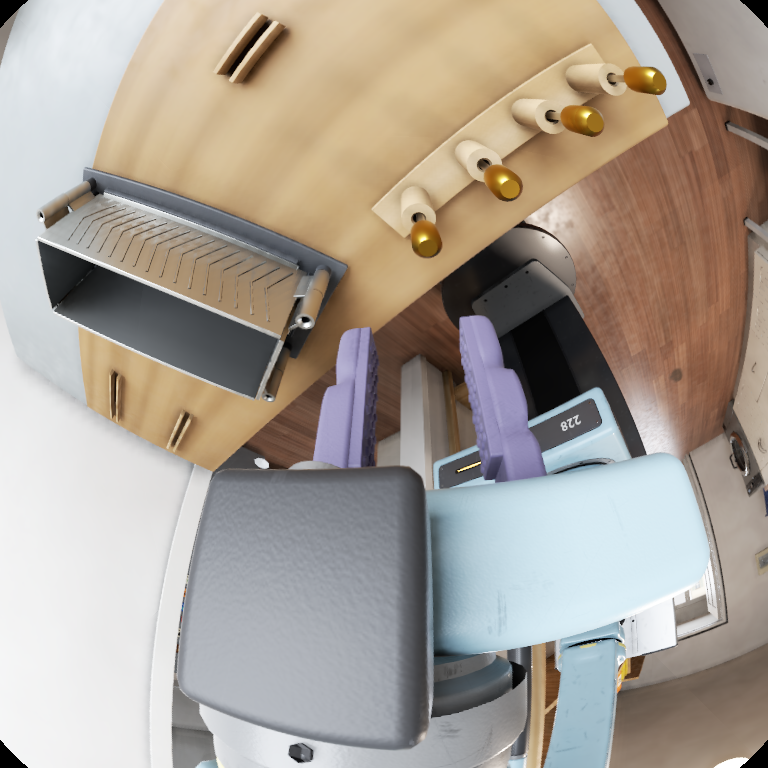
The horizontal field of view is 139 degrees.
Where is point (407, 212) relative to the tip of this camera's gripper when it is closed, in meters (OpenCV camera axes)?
(0.015, -0.072, 0.028)

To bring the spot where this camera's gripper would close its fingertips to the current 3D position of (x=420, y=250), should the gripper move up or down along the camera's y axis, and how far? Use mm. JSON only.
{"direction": "up", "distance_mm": 40}

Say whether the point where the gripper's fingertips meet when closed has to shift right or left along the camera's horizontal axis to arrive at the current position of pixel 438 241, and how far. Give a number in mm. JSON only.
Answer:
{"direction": "right", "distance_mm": 25}

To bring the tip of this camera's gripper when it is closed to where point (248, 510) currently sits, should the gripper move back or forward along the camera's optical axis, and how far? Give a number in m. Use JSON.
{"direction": "back", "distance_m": 0.082}

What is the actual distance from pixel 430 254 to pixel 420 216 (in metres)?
0.036

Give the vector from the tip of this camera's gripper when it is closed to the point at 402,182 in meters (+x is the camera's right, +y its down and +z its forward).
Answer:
(0.014, -0.106, 0.045)

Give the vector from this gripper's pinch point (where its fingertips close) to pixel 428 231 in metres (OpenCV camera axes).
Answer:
(0.021, -0.047, 0.001)

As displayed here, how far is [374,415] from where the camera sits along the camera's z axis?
10.1 cm

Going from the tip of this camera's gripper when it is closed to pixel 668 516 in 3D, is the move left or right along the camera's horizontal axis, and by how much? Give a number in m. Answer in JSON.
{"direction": "right", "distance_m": 0.058}

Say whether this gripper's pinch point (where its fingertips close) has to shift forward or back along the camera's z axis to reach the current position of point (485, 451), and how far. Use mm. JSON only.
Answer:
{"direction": "back", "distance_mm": 41}

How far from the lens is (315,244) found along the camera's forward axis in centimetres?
20.1

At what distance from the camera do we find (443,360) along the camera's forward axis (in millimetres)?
1465

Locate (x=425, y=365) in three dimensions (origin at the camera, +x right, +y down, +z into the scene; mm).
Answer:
(187, -84, 1416)

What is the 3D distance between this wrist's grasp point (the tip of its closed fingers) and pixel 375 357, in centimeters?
0.9

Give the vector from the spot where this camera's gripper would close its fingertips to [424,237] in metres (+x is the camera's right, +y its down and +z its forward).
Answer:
(0.019, -0.044, 0.001)

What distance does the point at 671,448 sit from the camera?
2.222 meters

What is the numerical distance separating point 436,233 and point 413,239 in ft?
0.033

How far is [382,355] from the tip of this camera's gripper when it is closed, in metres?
1.345

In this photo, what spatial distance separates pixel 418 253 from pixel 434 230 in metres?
0.012

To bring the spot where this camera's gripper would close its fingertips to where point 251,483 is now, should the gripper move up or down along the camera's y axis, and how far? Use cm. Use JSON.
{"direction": "down", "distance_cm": 2.9}
